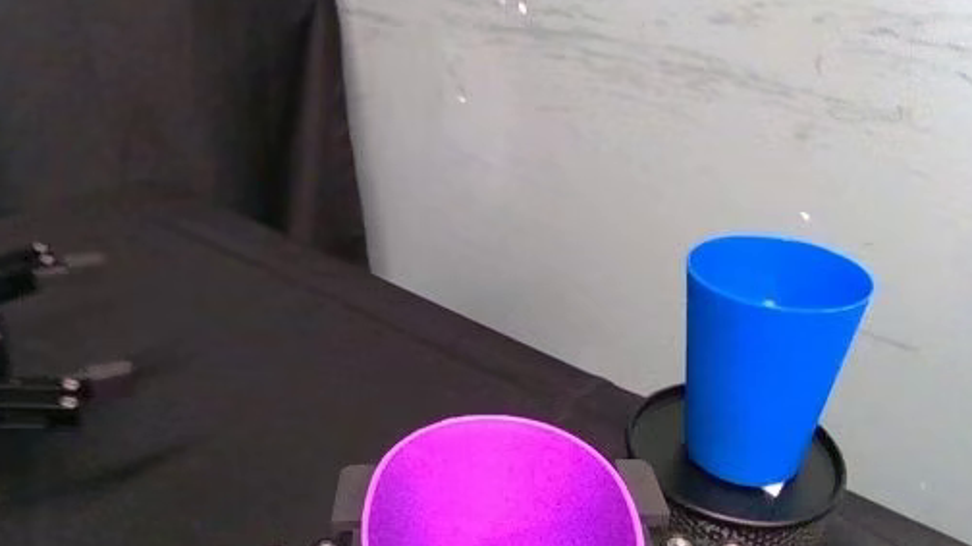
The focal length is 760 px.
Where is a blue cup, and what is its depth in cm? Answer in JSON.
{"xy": [782, 379], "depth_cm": 25.8}
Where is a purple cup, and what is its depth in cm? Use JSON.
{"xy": [504, 533], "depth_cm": 16.8}
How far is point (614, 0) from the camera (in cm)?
71.4
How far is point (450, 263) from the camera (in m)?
1.007
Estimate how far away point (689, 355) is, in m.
0.285
